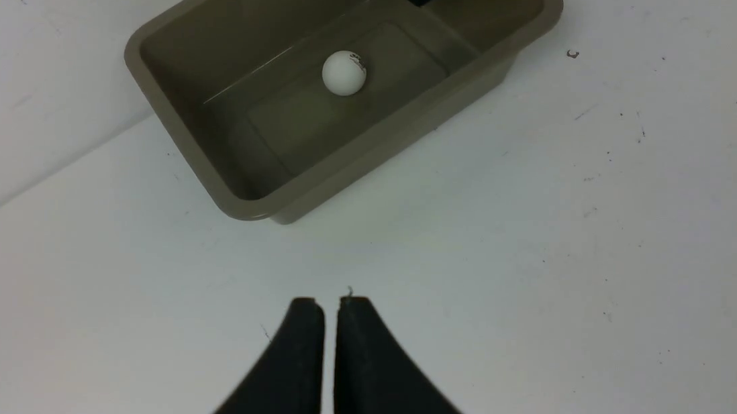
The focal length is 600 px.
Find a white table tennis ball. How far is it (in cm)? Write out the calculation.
Location: (344, 70)
Edges: (344, 50), (344, 95)
Size in the image = 95 - 50 = 45 px
Actual size ≈ 3.9 cm
Depth = focal length · actual size / size in the image = 600 · 3.9 / 45 = 52.0 cm
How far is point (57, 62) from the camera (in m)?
0.499
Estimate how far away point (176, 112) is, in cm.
46.7
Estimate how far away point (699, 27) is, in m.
0.537
